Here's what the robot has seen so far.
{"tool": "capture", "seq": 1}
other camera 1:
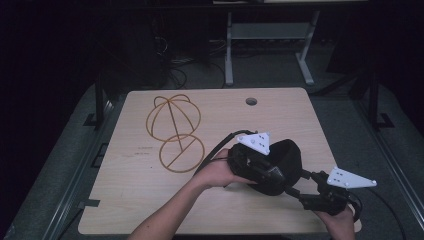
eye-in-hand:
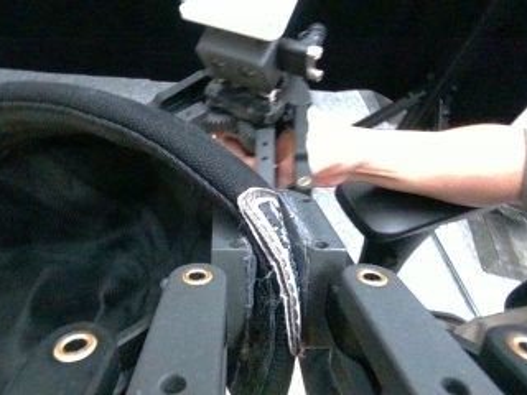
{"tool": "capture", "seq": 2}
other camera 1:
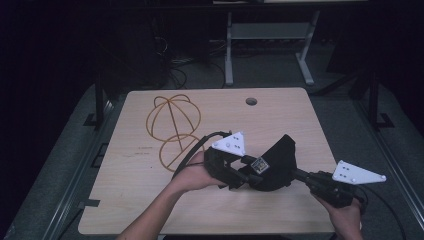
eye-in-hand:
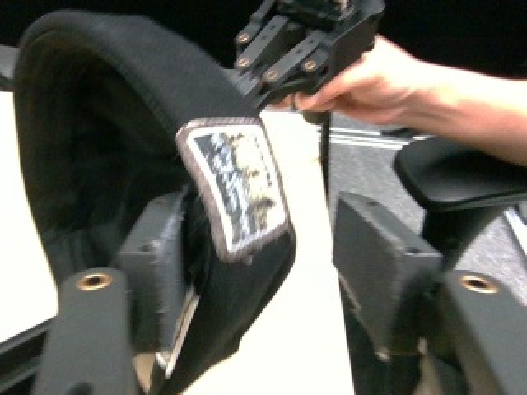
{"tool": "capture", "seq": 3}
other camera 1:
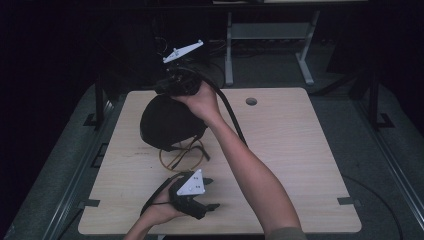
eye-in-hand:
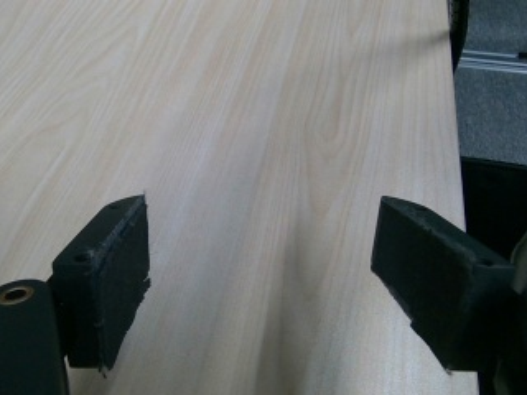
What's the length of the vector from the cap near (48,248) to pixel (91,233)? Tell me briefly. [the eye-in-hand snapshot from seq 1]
My estimate is 2.3 cm.
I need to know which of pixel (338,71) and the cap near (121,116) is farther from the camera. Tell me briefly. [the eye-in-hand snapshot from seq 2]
Probably pixel (338,71).
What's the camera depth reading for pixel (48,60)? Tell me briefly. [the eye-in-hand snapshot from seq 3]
The camera is 26.3 cm from pixel (48,60).
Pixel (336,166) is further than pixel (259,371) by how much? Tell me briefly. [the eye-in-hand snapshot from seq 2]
Around 112.4 cm deeper.
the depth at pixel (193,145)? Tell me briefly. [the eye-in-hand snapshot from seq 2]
Approximately 10.0 cm.
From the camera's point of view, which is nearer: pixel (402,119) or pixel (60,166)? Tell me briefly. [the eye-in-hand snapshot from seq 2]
Pixel (60,166), I think.
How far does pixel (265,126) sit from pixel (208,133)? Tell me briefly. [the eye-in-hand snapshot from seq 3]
About 3.6 cm apart.
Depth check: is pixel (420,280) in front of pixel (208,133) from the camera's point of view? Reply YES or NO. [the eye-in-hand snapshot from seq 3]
YES
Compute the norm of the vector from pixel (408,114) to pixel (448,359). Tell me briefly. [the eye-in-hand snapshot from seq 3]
Estimated: 17.8 cm.
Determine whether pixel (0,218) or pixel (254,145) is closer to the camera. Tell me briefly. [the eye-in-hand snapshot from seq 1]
Pixel (0,218), by the look of it.
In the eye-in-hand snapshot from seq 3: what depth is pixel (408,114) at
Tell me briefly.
Roughly 22.6 cm from the viewpoint.
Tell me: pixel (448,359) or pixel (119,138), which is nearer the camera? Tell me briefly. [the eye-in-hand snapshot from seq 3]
Pixel (448,359) is closest.
